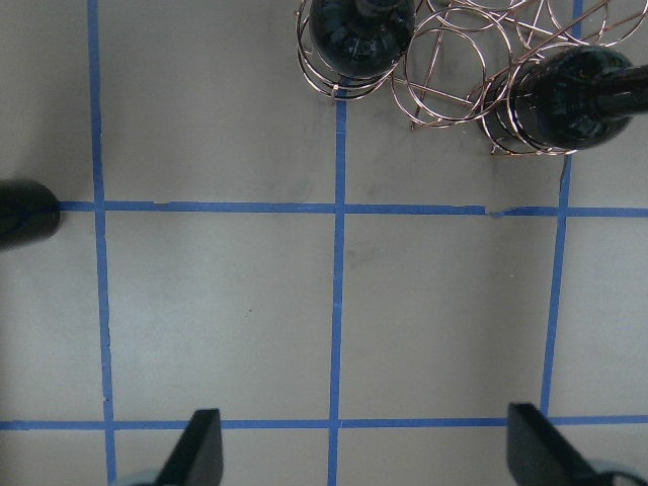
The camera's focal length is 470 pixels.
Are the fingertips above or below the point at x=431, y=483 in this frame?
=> above
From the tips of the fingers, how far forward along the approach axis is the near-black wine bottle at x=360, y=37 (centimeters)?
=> 14.9
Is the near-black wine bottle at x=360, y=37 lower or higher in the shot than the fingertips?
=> higher
